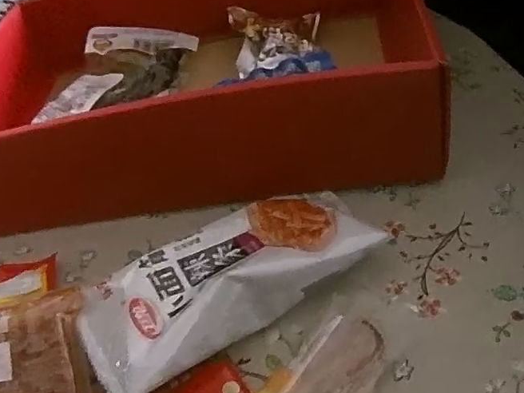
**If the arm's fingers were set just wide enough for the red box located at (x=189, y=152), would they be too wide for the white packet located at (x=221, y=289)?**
yes

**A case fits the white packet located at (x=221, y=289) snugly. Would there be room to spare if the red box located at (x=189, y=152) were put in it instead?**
no

